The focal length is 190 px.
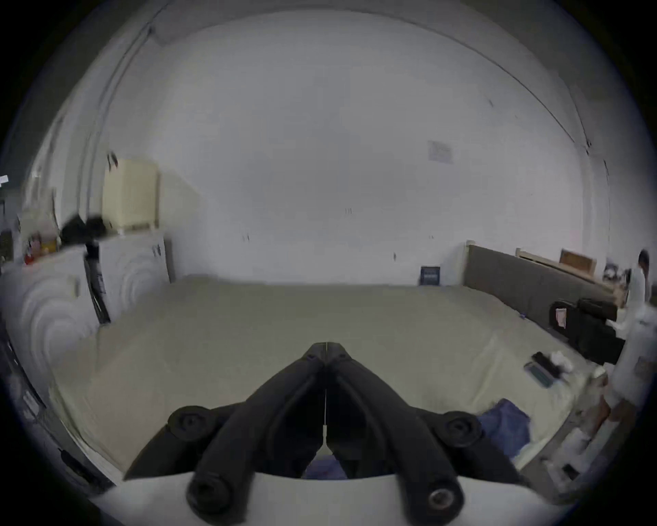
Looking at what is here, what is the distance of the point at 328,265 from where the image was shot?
4.031 feet

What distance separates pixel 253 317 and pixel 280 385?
0.718 meters

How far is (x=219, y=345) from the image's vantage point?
51.5cm

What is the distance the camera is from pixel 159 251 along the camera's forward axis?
3.100 ft

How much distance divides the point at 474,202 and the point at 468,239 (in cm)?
29.8

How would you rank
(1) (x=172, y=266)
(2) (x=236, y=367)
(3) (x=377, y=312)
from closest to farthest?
1. (2) (x=236, y=367)
2. (3) (x=377, y=312)
3. (1) (x=172, y=266)

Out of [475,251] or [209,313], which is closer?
[209,313]

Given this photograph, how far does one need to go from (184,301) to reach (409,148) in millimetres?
1603

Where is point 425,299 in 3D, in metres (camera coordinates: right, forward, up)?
(0.541, 0.986, -0.199)

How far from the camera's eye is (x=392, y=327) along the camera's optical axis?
0.711m

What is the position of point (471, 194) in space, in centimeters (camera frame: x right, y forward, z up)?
(109.5, 117.3, 53.5)

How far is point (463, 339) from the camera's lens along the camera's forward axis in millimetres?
594

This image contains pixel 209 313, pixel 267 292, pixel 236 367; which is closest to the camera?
pixel 236 367

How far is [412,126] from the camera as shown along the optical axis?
1048mm

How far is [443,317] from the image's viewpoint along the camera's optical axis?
2.553ft

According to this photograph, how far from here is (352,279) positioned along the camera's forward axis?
4.131 ft

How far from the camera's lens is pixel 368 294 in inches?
41.60

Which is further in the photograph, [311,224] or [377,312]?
[311,224]

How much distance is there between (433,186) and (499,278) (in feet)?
2.457

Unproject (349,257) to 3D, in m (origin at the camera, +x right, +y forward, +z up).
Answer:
(0.131, 1.227, 0.039)

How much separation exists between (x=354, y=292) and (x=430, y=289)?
517mm

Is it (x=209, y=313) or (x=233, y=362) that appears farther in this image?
(x=209, y=313)

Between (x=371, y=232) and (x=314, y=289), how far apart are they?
510 mm
